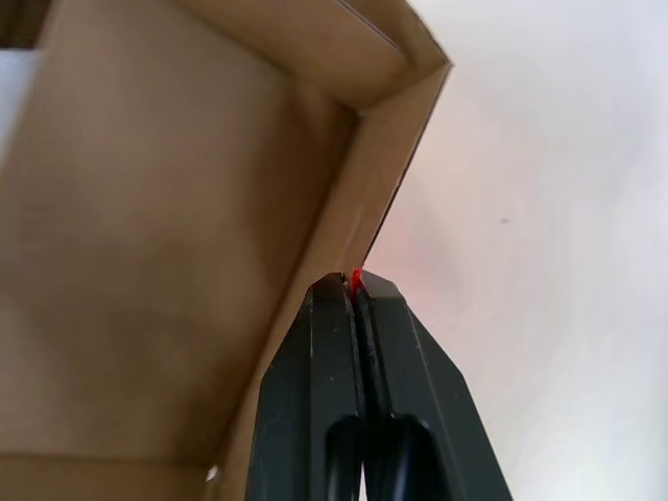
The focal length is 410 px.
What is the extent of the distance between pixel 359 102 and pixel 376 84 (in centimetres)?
1.2

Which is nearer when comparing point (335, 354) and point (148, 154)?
point (335, 354)

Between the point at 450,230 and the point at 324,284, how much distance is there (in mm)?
72

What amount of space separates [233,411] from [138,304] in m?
0.048

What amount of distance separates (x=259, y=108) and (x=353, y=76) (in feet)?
0.100

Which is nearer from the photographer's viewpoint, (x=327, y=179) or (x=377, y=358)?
(x=377, y=358)

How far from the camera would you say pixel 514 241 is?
142mm

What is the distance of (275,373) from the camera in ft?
0.209

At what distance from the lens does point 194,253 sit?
128 mm

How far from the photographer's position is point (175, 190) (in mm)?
122

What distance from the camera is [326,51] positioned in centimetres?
11.3

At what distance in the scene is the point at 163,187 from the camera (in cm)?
12.1

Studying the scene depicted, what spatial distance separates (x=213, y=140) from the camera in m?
0.125

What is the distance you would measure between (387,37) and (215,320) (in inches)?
3.84

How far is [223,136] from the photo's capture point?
0.126m

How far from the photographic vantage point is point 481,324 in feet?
0.472

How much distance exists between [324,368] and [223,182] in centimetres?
8.3

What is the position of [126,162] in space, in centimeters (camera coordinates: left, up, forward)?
(5.7, 2.5, 11.7)

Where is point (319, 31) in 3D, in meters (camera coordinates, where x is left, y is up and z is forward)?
(0.002, 0.057, 0.106)

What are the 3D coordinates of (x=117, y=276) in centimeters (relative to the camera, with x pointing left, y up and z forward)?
(6.2, -0.8, 12.1)

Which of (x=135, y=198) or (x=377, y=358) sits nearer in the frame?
(x=377, y=358)
